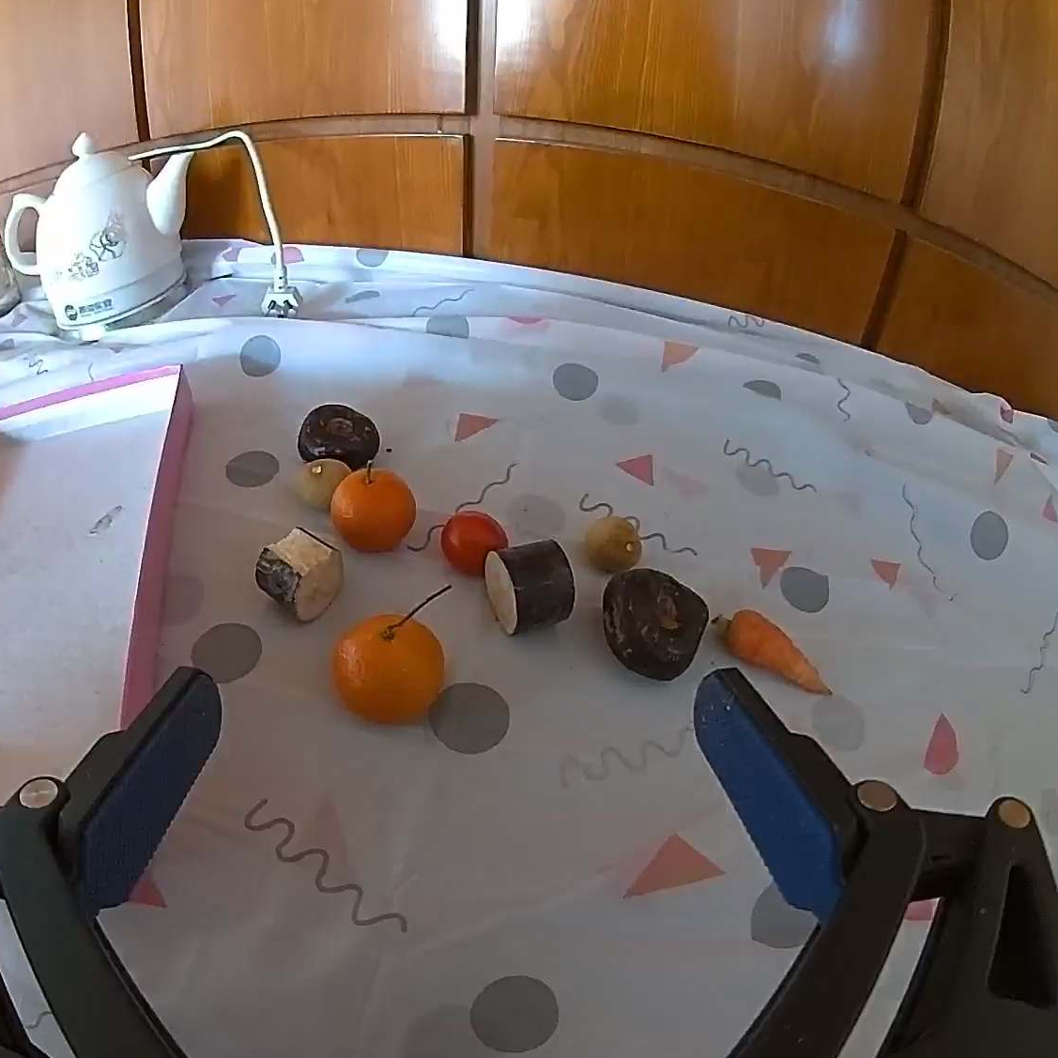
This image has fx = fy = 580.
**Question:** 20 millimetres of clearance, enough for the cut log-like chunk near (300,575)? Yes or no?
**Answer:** No.

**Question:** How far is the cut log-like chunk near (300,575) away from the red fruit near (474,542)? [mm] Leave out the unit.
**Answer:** 78

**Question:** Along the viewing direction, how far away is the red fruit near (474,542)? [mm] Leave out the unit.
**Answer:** 257

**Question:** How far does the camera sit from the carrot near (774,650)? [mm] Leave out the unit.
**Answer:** 221

